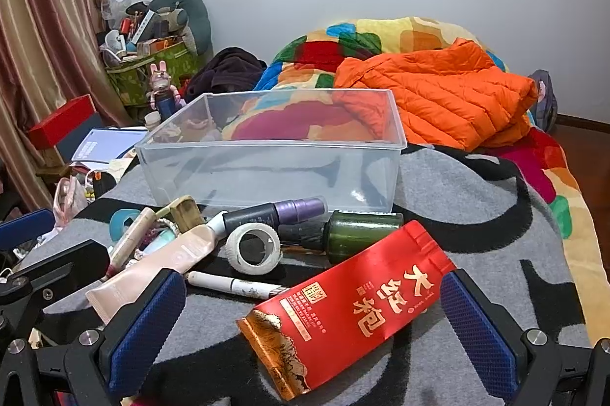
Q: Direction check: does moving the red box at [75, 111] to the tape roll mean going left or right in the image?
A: right
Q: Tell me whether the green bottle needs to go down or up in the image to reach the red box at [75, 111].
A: up
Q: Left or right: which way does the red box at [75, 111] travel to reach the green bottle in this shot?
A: right
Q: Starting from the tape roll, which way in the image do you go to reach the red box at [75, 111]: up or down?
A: up
